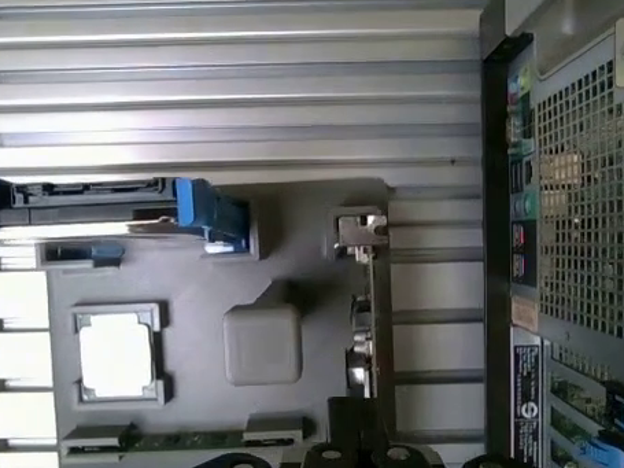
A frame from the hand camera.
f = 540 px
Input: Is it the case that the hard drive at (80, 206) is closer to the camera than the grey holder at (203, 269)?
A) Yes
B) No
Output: A
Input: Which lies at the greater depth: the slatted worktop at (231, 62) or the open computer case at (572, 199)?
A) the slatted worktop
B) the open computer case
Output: A
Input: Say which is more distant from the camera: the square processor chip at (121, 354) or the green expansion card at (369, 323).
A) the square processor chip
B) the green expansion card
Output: A
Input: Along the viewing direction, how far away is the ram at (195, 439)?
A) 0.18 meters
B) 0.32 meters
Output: B
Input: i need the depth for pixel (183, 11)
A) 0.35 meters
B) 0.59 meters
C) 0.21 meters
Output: A
